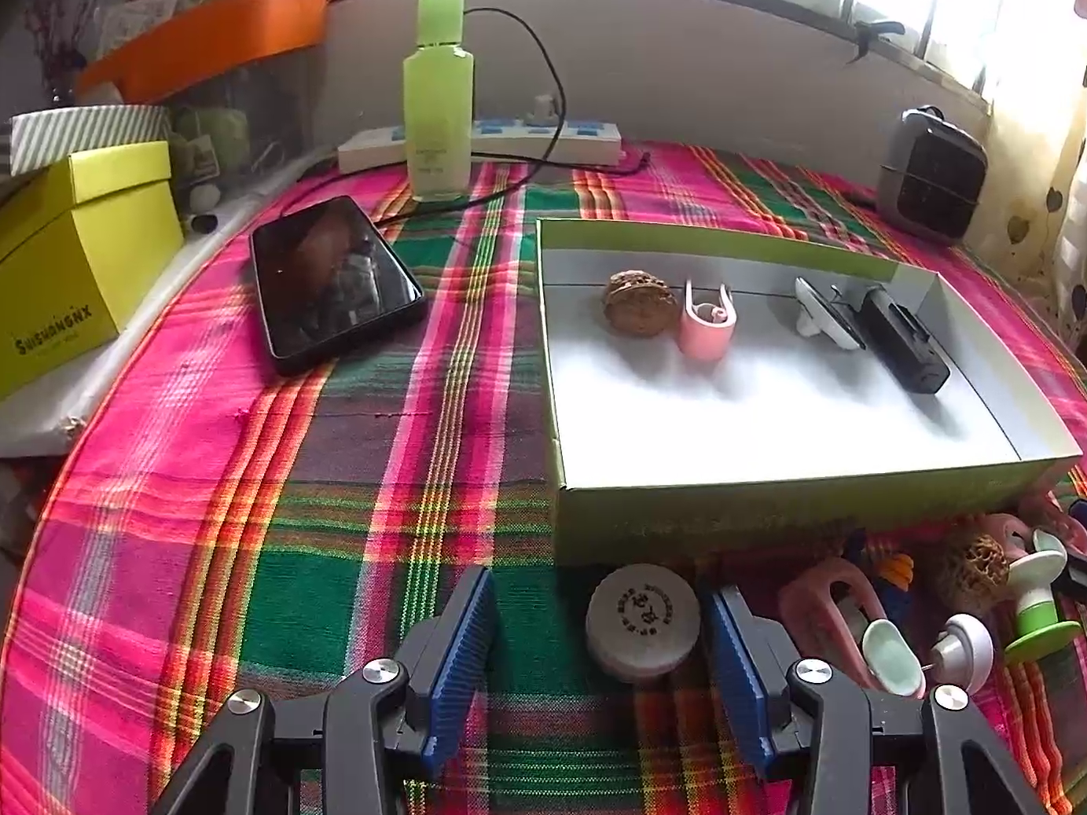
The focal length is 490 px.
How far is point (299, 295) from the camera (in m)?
0.191
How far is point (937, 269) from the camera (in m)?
0.334
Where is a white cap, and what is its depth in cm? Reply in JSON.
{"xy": [641, 613], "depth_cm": 10.8}
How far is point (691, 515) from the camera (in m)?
0.117
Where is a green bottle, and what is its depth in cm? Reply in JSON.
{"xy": [440, 67], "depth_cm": 22.1}
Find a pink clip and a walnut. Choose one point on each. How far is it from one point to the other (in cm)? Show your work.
Pink clip: pixel (706, 325), depth ≈ 18.2 cm
Walnut: pixel (641, 304), depth ≈ 18.4 cm
Offset in the image plane ≈ 2.7 cm
Depth offset = 18.4 - 18.2 = 0.2 cm
Total distance = sqrt(offset in the image plane^2 + depth offset^2) = sqrt(2.7^2 + 0.2^2) = 2.7 cm
